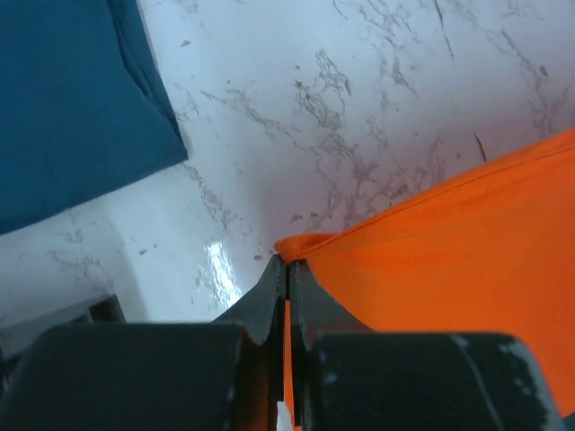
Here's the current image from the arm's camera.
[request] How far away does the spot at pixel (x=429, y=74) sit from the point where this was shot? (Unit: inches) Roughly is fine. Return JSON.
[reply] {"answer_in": 16}
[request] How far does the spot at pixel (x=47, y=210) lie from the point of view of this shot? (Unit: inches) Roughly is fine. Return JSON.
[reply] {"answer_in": 14}
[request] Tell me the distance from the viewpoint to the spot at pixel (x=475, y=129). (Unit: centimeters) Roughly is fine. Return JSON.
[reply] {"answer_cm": 42}
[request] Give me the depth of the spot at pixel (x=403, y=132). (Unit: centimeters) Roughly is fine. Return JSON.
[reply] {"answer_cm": 41}
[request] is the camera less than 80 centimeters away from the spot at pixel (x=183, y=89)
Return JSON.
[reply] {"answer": true}
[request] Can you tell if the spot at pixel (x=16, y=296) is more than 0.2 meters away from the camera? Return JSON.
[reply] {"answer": true}
